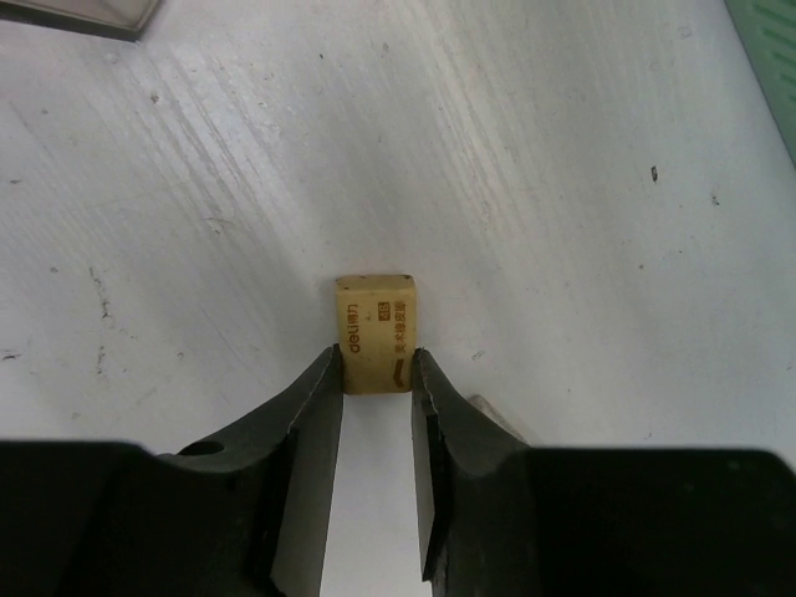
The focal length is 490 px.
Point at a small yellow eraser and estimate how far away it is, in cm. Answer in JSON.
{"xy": [373, 333], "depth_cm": 13.9}
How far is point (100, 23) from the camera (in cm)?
9.4
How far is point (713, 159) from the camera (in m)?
0.136
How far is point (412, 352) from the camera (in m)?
0.142
